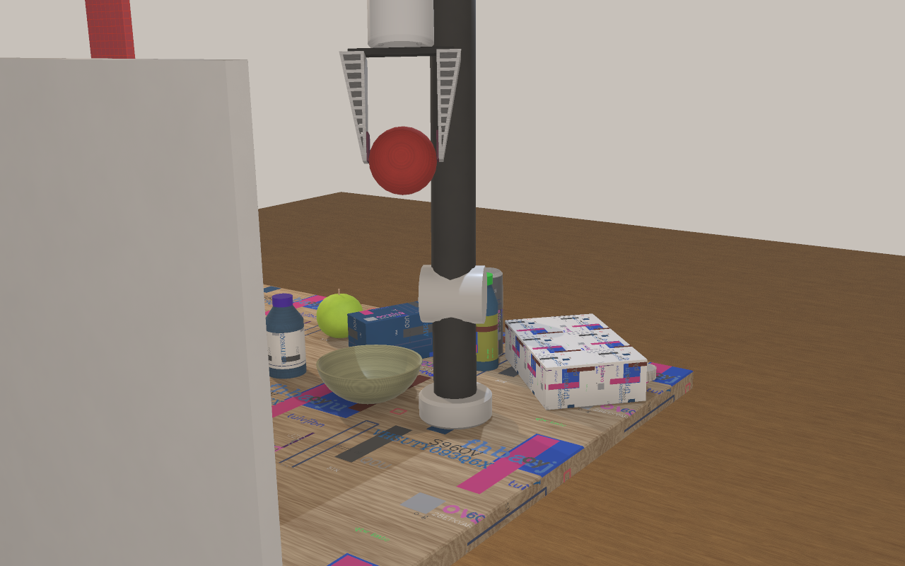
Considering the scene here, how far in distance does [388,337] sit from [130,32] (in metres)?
2.869

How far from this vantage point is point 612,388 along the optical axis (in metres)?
1.307

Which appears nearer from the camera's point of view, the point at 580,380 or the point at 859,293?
the point at 580,380

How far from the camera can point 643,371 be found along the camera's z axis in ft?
4.297

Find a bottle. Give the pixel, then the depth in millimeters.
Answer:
(285, 339), 1416 millimeters

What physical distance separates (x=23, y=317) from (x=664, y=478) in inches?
86.64

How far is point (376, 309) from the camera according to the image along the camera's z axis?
59.37 inches

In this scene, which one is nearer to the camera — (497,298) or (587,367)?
(587,367)

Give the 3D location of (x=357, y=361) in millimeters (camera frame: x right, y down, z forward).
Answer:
(-137, 114, 1408)

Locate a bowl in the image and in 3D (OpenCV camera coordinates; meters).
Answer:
(369,368), at (-0.120, 0.123, 1.408)

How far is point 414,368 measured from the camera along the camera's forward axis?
1.316 m

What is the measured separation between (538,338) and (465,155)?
332mm

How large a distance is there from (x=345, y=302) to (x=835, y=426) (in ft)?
6.933

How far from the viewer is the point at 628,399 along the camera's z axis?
131.6 cm

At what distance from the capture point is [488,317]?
1.427 m

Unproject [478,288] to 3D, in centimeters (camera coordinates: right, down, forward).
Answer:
(3.2, 0.7, 120.0)

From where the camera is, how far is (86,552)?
906 mm

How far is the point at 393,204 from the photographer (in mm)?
7147
